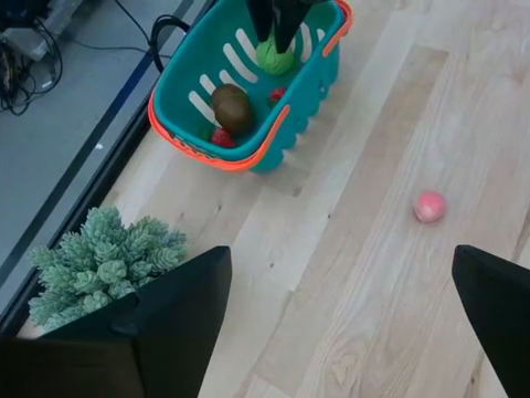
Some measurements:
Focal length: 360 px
The teal-blue orange-rimmed plastic tub at (x=213, y=61) sits, compared with the pink-red ball at (x=428, y=206), to the left in the photo.
The pink-red ball at (x=428, y=206), as compared with the green ball at (x=274, y=62), is found further to the right in the image.
The way the pink-red ball at (x=428, y=206) must go, vertically in the frame, to land at the green ball at (x=274, y=62) is up.
Considering only the image's vertical axis, the way the teal-blue orange-rimmed plastic tub at (x=213, y=61) lies from the pink-red ball at (x=428, y=206) is up.
